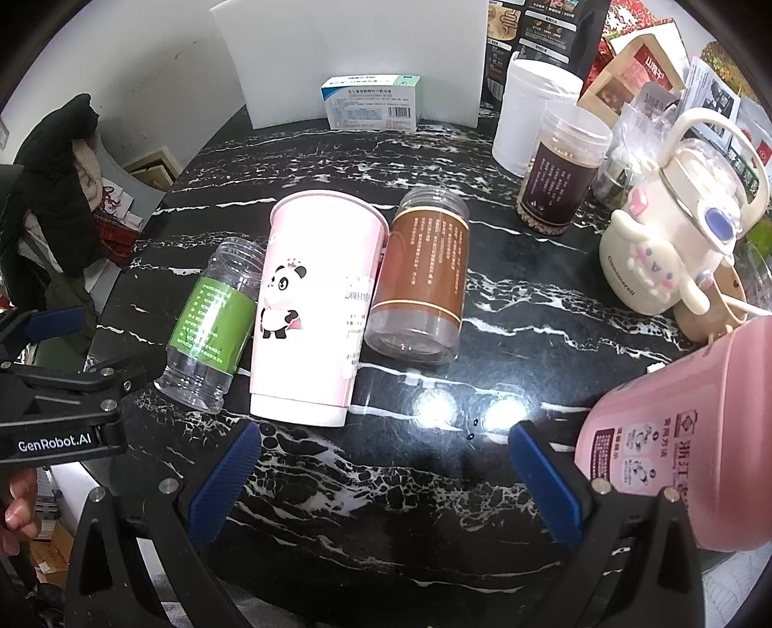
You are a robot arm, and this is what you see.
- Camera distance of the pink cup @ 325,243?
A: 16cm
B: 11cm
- A
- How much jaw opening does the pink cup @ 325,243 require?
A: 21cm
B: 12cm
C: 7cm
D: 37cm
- C
